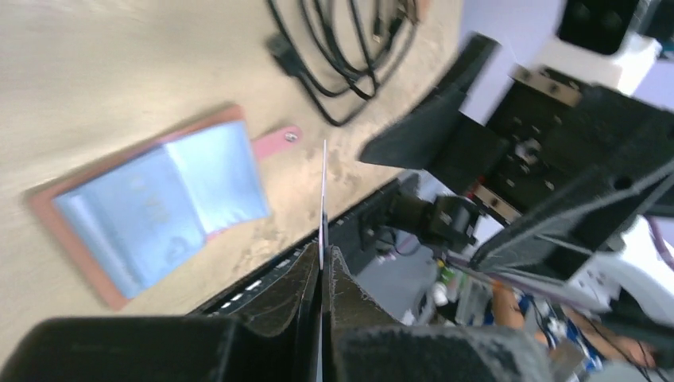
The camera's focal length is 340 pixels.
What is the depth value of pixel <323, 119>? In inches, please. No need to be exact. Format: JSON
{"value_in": 16}

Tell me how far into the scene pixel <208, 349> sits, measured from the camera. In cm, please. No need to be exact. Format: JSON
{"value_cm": 3}

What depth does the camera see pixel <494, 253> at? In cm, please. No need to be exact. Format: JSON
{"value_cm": 15}

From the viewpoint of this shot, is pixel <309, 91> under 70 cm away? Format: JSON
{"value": true}

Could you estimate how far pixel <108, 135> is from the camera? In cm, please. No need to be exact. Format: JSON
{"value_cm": 22}

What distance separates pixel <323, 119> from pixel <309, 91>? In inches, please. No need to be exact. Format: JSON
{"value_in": 2}

